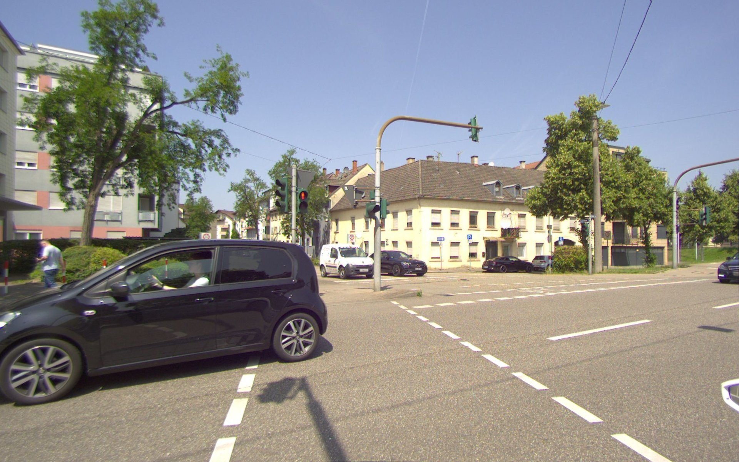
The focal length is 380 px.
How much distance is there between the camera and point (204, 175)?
2345cm

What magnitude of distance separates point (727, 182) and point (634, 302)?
39.2m

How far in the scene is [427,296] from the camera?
1066cm

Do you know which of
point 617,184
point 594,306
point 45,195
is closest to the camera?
point 594,306

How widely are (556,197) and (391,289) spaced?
796 inches

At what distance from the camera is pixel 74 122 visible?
18022 mm

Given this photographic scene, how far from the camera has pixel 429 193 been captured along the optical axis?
3430 cm

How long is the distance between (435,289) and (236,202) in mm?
61277

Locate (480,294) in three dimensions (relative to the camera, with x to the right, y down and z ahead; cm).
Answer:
(317, 171, 1114)

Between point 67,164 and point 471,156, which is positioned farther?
point 471,156

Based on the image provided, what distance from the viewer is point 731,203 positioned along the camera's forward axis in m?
35.5

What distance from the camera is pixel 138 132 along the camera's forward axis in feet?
69.6

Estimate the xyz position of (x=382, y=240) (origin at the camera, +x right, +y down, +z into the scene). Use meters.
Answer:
(1.10, 0.68, 40.05)

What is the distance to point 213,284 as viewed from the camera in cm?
461

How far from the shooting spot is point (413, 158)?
4366cm

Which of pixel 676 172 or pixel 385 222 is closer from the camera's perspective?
pixel 676 172

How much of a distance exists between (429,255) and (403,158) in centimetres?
1367

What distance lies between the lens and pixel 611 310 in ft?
27.5

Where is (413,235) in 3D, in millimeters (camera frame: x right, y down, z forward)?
(3791, 120, 34953)

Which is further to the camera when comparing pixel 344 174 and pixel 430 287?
pixel 344 174

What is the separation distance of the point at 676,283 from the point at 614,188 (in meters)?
14.3

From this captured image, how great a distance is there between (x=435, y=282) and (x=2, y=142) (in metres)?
32.3

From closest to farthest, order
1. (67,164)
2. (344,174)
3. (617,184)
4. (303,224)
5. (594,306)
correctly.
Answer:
(594,306)
(67,164)
(617,184)
(303,224)
(344,174)
